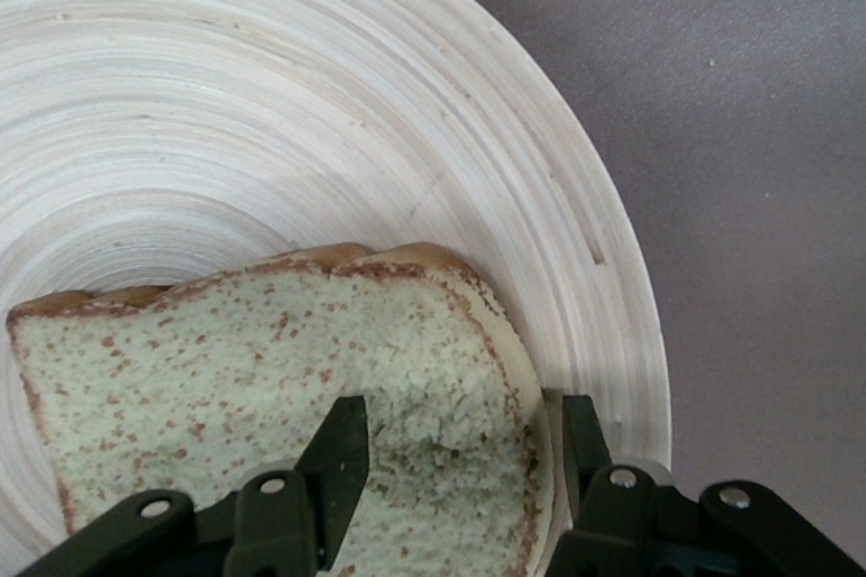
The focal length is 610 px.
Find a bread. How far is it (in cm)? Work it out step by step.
Location: (184, 385)
Edge pixels: (32, 413), (544, 409)
Span in the image = sqrt((544 - 32)^2 + (413 - 409)^2) = 512 px
Actual span: about 13.6 cm
Depth = focal length * actual span / span in the image = 610 * 13.6 / 512 = 16.2 cm
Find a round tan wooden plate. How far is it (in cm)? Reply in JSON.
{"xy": [241, 78], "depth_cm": 16.1}
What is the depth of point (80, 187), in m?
0.175
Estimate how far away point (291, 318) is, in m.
0.155
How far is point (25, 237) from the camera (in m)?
0.178
